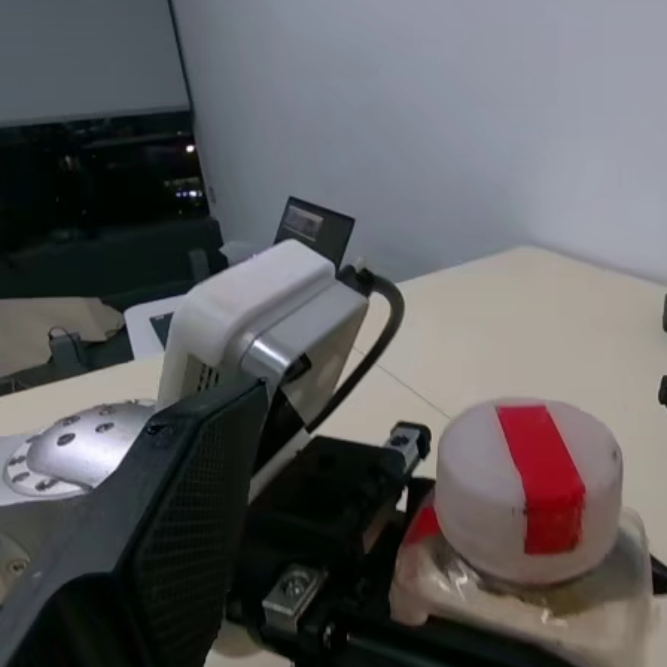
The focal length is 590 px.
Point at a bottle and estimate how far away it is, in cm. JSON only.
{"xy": [524, 548], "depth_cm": 9.9}
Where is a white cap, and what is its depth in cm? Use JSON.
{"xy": [527, 502], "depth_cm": 9.5}
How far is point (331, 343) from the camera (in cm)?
13.5
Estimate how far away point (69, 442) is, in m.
0.18
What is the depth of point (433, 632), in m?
0.11
